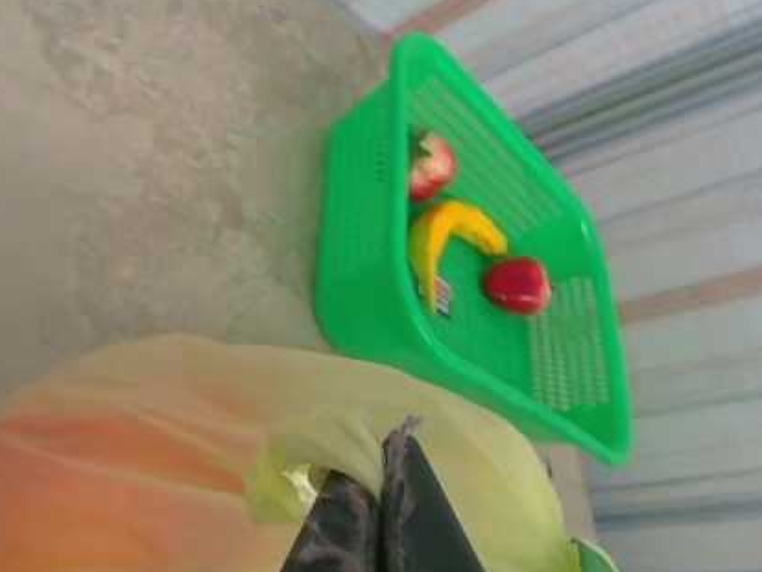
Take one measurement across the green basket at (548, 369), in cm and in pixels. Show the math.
Actual size ≈ 37.6 cm
Edge pixels: (330, 131), (626, 456)
Size in pixels = √((626 − 330)² + (456 − 131)²) = 440 px
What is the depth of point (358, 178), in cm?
49.8
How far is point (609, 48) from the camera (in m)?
0.825
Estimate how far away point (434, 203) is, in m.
0.660
